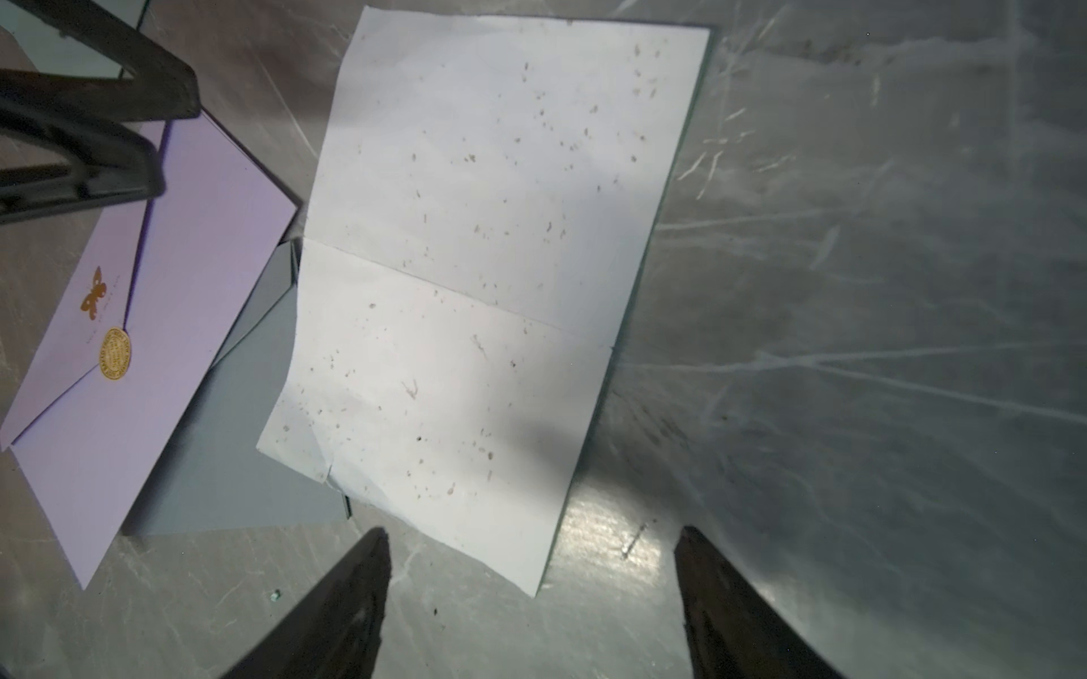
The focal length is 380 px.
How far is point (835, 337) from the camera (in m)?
0.100
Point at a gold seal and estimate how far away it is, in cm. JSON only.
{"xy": [115, 355], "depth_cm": 19.0}
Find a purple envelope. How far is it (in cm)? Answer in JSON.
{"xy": [175, 256], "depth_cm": 18.0}
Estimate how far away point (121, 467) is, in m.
0.187
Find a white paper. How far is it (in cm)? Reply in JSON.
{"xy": [507, 125], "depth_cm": 12.9}
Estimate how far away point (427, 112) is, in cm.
13.9
